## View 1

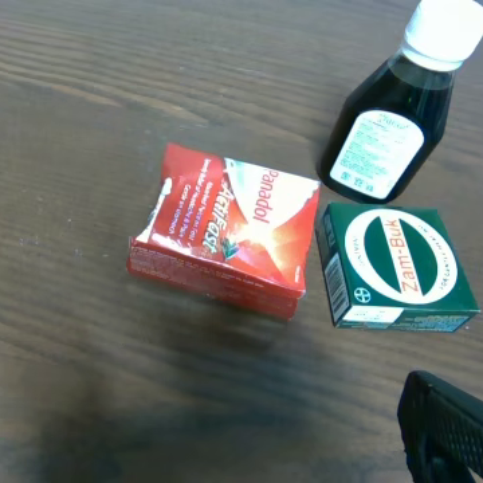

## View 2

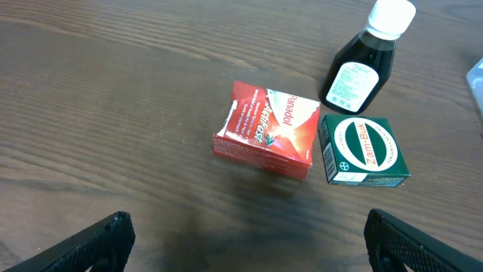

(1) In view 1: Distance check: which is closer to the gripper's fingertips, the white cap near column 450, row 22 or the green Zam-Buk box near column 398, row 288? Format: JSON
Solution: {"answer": "green Zam-Buk box"}
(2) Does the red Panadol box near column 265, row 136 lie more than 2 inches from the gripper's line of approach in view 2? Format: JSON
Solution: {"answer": false}
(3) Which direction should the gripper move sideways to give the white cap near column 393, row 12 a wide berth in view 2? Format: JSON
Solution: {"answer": "left"}
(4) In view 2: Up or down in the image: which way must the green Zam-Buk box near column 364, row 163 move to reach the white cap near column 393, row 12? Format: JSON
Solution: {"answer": "up"}
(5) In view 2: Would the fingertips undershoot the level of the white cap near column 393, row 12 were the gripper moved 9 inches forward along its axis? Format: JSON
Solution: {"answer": false}
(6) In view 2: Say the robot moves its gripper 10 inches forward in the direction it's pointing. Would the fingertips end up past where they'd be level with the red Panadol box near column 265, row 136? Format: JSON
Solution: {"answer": true}
